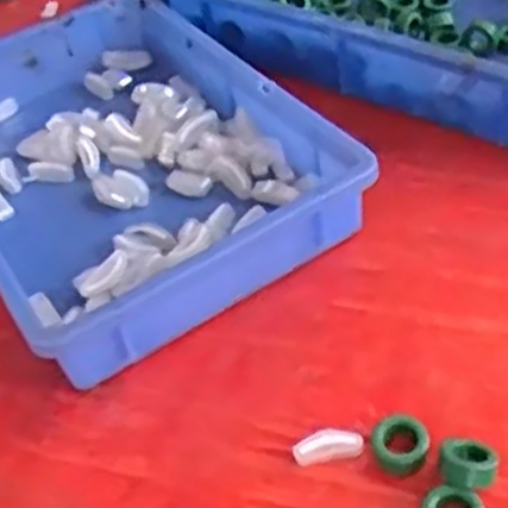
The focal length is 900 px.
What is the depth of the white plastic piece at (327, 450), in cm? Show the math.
Edges: (291, 452), (364, 439)
Physical size ≈ 4.1 cm
Apparent size = √((364 − 291)² + (452 − 439)²) = 74 px
Distance = focal length × physical size / apparent size = 900 × 4.1 / 74 = 49.9 cm
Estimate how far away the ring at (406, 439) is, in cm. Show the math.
Edges: (399, 413), (399, 476)
Physical size ≈ 3.4 cm
Apparent size = 476 − 413 = 63 px
Distance = focal length × physical size / apparent size = 900 × 3.4 / 63 = 48.6 cm
